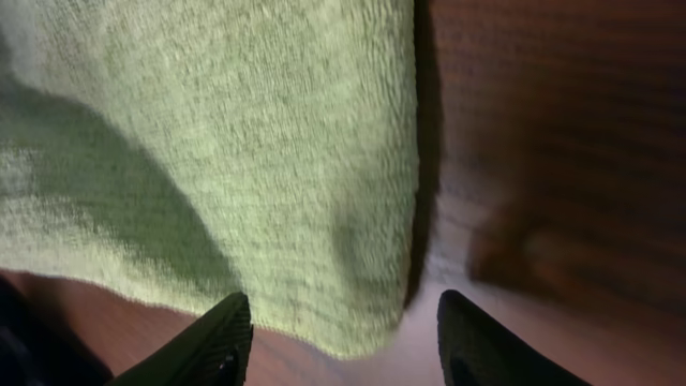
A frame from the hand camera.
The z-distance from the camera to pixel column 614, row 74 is 8 centimeters.
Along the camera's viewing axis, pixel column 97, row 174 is 16 centimeters out.
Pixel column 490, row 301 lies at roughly 10 centimeters from the camera.
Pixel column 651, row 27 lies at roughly 7 centimeters from the camera.
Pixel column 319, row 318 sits 12 centimeters from the camera.
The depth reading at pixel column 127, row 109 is 15 centimeters.
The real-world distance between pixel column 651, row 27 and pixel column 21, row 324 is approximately 44 centimeters.
